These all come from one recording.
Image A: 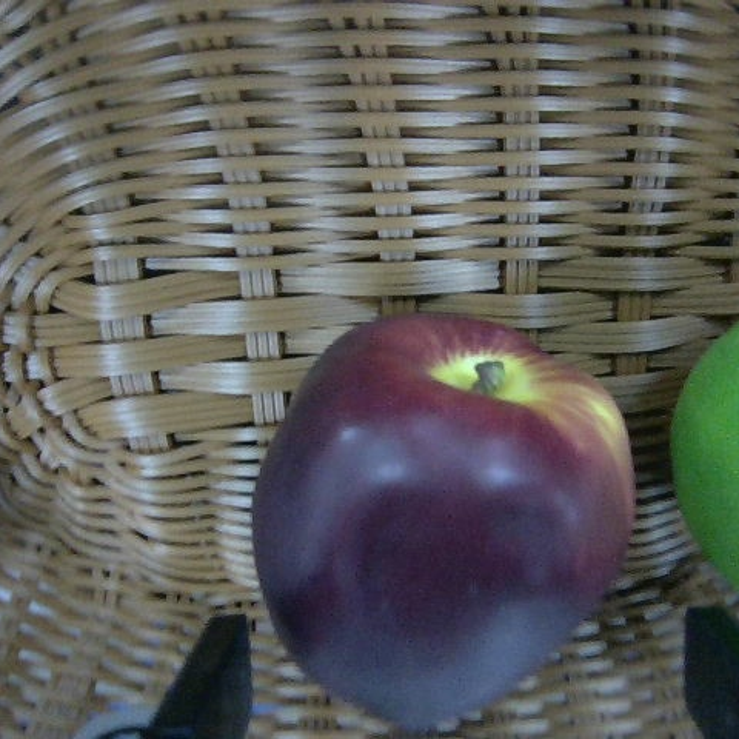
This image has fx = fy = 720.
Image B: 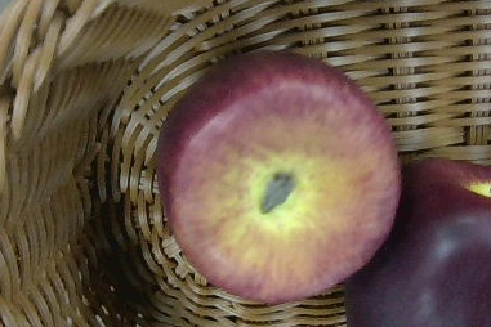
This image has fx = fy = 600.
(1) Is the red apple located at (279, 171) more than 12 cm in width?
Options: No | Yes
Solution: No
